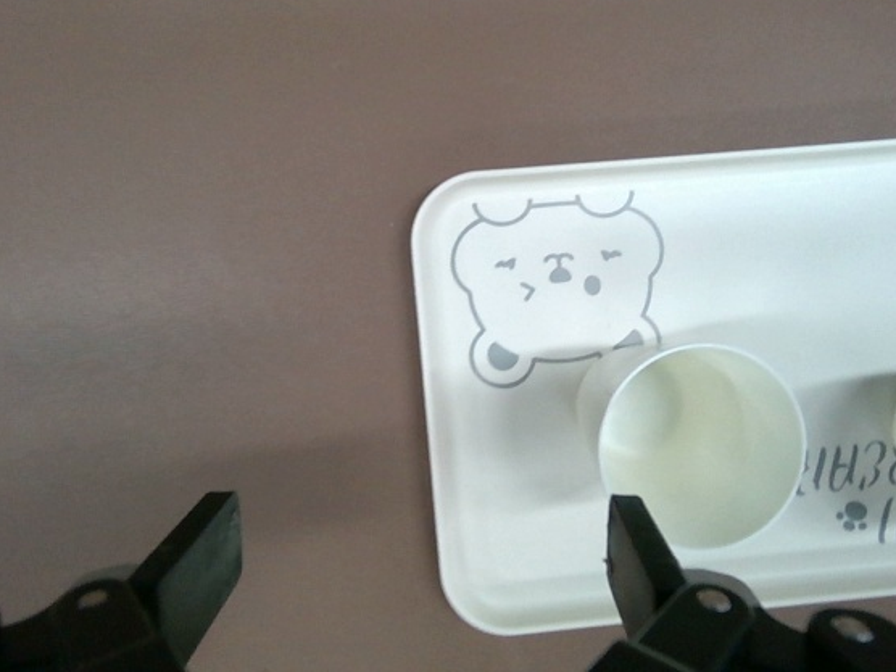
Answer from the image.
Question: Which way should the end effector shift to line up with the tray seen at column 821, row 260, left or right?
Answer: Horizontally, the tray is offset from the gripper to the right.

Question: How far away is the cup seen at column 692, row 426 from the hand's fingertips?
Answer: The separation between the fingertips and the cup seen at column 692, row 426 measures 189 millimetres.

Question: So how far away from us is the tray in this picture?
Answer: From where the picture was taken, the tray is about 307 millimetres away.

Question: Wrist camera view: which way, up or down, to aim the gripper at the tray?
Answer: To point straight at the tray, the robot's hand shifts in its camera picture up.

